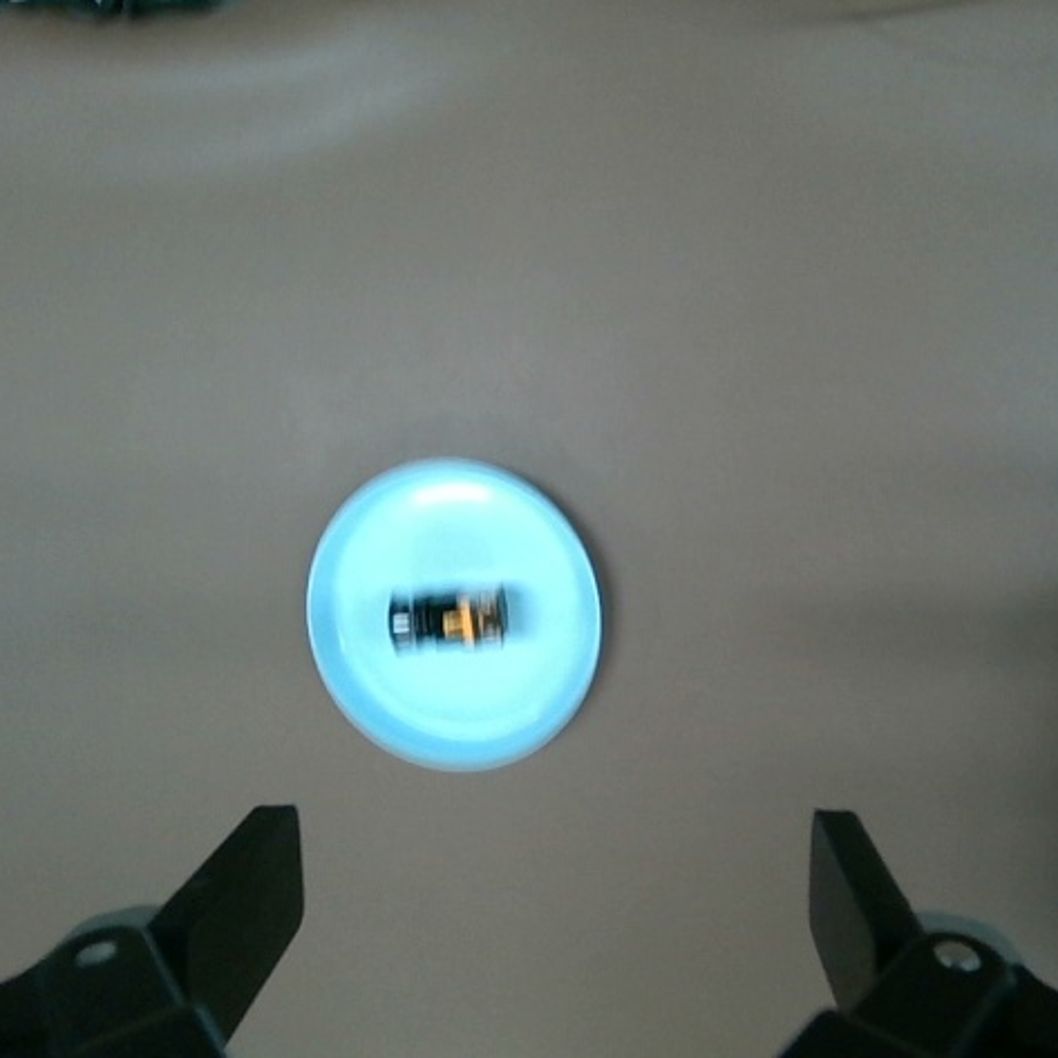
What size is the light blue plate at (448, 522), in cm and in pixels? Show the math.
Physical span ≈ 18.9 cm
Edges: (454, 459), (454, 768)
Span in pixels = 768 − 459 = 309 px
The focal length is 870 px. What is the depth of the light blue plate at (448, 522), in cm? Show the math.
Distance = focal length × physical span ÷ span in pixels = 870 × 18.9 ÷ 309 = 53.2 cm
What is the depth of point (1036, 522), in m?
0.483
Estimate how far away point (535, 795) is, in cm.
54.3
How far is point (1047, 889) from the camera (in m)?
0.502
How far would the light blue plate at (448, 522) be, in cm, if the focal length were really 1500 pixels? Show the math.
Distance = focal length × physical span ÷ span in pixels = 1500 × 18.9 ÷ 309 = 91.7 cm
